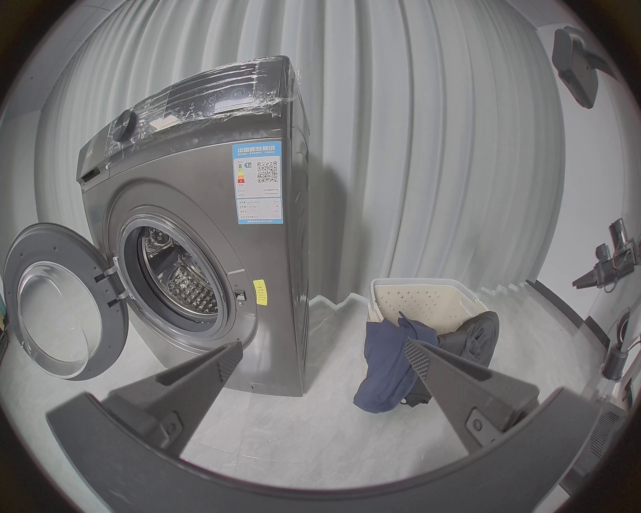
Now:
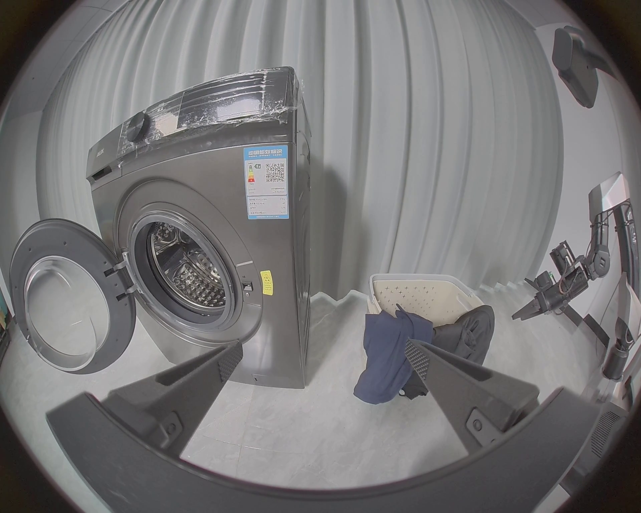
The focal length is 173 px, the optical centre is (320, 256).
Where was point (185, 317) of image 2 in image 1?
[178, 324]
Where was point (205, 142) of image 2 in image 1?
[191, 139]
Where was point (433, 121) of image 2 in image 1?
[435, 120]
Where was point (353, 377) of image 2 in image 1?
[352, 385]
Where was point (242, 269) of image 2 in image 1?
[234, 277]
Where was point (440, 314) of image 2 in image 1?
[443, 319]
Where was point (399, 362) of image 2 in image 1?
[401, 373]
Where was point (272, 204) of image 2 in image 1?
[264, 208]
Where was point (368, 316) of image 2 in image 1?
[369, 323]
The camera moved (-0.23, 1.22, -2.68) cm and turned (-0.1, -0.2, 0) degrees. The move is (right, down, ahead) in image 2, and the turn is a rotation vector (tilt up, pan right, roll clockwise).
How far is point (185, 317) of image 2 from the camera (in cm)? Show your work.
Same point in image 1: (178, 324)
Lens distortion: too large to triangulate
Depth by eye ≈ 40.4 cm
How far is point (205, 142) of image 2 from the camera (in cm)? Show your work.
Same point in image 1: (191, 139)
Lens distortion: too large to triangulate
Depth by eye ≈ 20.6 cm
